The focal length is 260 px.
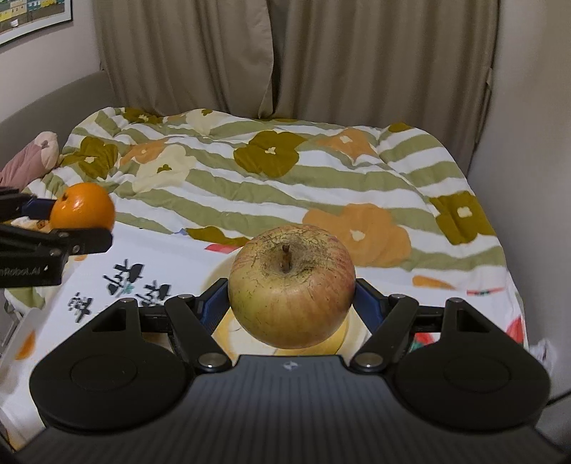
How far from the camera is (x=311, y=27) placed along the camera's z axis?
3.133ft

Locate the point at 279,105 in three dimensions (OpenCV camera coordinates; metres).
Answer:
(-0.043, -0.533, 1.171)

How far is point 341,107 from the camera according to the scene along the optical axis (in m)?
1.191

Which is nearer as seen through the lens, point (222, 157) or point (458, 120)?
point (222, 157)

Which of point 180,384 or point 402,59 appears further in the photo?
point 402,59

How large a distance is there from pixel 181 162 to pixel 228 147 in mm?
193

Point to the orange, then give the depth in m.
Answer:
(83, 210), 0.147 m

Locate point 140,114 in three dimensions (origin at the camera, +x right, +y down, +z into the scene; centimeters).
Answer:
(-86.2, -61.3, 128.6)

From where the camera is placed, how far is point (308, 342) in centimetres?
11.2

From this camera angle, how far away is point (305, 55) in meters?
1.050

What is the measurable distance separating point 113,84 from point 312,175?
145.6 centimetres

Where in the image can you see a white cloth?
(107, 285)

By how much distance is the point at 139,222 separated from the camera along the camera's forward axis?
71.0cm

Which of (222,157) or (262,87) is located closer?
(222,157)

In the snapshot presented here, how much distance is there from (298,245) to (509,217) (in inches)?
42.23

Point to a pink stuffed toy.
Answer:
[32, 157]

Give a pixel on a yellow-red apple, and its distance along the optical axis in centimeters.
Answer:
(291, 285), 11.0 centimeters

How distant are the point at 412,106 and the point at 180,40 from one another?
1.197 m

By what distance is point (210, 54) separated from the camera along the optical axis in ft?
3.598

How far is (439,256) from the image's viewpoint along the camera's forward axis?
23.22 inches

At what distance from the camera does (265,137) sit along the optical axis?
0.996m
